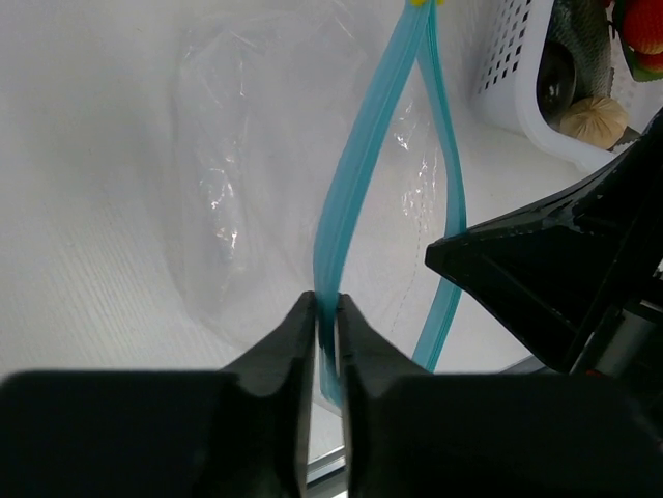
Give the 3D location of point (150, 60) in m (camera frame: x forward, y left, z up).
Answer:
(0.261, 0.119, 0.125)

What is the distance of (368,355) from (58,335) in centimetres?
26.6

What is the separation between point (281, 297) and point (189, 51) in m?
0.184

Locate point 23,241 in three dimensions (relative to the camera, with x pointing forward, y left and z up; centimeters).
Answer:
(25.5, 19.8, 0.7)

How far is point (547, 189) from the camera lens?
1.237 feet

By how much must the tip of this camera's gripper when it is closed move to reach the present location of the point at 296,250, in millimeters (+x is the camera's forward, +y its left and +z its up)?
(162, 26, 21)

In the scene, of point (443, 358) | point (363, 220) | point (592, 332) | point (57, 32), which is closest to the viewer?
point (592, 332)

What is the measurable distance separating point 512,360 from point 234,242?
0.293 m

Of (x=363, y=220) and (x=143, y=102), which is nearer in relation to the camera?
(x=143, y=102)

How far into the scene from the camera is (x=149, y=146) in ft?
0.882

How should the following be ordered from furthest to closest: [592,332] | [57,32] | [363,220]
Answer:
[363,220], [57,32], [592,332]

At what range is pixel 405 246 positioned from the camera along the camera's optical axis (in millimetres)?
340

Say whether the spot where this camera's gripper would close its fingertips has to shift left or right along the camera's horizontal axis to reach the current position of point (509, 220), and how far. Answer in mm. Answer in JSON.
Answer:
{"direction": "right", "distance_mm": 74}

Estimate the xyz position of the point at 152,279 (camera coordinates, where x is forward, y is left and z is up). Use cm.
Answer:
(28.2, 12.7, -1.9)

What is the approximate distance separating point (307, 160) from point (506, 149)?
0.182m

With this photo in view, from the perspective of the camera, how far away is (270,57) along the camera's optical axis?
0.283 meters

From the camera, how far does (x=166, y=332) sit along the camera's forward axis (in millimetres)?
291

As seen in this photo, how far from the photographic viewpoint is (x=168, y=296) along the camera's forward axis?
0.943 feet

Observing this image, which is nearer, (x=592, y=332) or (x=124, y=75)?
(x=592, y=332)

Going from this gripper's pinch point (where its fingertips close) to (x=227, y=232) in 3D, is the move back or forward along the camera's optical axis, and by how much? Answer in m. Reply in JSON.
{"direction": "forward", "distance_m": 0.144}

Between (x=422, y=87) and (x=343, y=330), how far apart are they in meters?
0.271

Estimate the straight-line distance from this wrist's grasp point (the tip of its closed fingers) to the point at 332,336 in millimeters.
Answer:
20

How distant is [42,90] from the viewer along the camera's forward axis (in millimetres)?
245

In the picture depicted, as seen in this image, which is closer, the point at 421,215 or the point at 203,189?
the point at 203,189

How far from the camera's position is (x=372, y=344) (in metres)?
0.095

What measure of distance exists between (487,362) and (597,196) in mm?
302

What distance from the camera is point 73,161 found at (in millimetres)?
256
